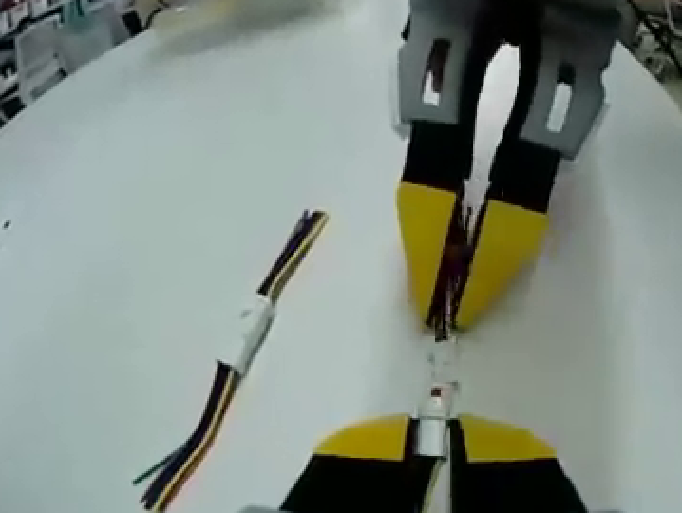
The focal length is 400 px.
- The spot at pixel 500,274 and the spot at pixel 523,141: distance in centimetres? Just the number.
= 4.6
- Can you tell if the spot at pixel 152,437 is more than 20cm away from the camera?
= No
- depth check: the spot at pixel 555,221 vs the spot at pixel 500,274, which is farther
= spot at pixel 555,221
